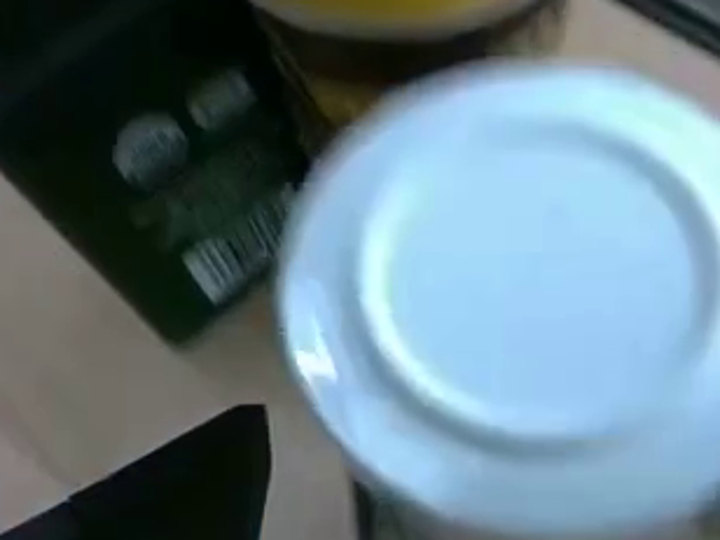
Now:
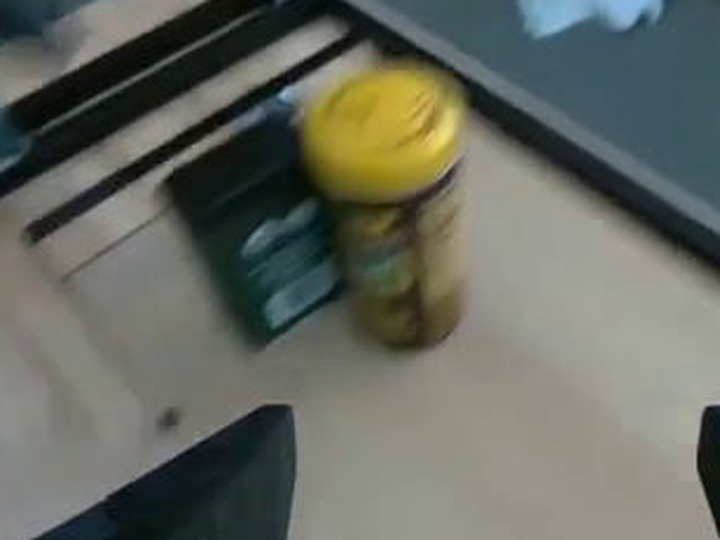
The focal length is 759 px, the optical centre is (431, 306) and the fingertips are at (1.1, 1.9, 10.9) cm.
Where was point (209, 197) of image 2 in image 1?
[25, 50]
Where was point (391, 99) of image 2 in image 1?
out of view
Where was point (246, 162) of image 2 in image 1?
out of view
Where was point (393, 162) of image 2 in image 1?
out of view
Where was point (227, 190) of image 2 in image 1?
[61, 38]
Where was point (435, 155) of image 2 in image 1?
out of view
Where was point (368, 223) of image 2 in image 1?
[364, 94]
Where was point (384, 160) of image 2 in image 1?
out of view
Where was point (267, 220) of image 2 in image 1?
[148, 115]
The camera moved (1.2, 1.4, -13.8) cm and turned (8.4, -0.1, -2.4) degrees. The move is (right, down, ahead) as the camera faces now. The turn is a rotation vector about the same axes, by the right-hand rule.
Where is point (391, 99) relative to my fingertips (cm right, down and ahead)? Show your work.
Same point in image 1: out of view, so can't triangulate
Estimated depth ≈ 24.1 cm
Right of the camera = (x - centre x) · depth / focal length = (391 - 431) · 24.1 / 759 = -1.3 cm
Down from the camera = (y - centre y) · depth / focal length = (99 - 306) · 24.1 / 759 = -6.6 cm
Offset = (right, down, depth) - fingertips = (-1.3, -6.6, 24.1) - (1.1, 1.9, 10.9) = (-2.4, -8.5, 13.2) cm
If I closed now, would that point be between the fingertips? no
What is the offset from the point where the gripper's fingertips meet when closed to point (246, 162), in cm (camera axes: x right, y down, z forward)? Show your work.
Same point in image 1: out of view, so can't triangulate
Estimated depth ≈ 26.9 cm
Right of the camera = (x - centre x) · depth / focal length = (246 - 431) · 26.9 / 759 = -6.6 cm
Down from the camera = (y - centre y) · depth / focal length = (162 - 306) · 26.9 / 759 = -5.1 cm
Offset = (right, down, depth) - fingertips = (-6.6, -5.1, 26.9) - (1.1, 1.9, 10.9) = (-7.7, -7.0, 16.0) cm
If I closed now, would that point be between the fingertips? no
